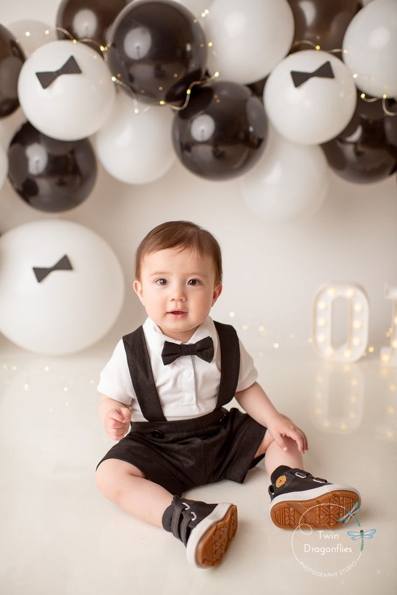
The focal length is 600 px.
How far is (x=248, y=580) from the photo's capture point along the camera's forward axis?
1.01m

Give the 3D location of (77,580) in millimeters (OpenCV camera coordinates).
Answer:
(-205, 481, 1020)

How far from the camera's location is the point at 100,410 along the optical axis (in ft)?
4.12

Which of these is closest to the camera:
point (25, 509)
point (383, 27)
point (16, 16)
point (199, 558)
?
point (199, 558)

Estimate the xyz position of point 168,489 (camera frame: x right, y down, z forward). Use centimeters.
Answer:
(-6, 39, 123)

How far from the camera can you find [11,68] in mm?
1707

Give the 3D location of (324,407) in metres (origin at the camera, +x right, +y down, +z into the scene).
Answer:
(0.36, 0.31, 1.71)

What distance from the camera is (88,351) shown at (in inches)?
84.4

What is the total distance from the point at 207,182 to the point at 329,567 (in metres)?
1.52

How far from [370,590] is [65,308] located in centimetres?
121

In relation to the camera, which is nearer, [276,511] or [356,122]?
[276,511]

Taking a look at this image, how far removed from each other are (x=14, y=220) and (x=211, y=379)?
1.22m

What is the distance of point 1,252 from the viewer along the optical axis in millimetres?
1888

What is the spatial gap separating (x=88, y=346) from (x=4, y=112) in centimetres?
78

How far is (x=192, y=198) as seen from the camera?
2266 millimetres

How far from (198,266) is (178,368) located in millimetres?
219

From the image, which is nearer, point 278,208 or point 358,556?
point 358,556

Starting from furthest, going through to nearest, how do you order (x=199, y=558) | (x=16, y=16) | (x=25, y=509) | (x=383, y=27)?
(x=16, y=16) > (x=383, y=27) > (x=25, y=509) > (x=199, y=558)

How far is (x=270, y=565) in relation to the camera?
104 centimetres

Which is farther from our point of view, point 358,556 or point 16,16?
point 16,16

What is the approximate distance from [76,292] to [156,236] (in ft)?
2.33

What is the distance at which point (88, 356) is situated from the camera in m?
2.10

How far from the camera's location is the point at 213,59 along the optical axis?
5.65 ft
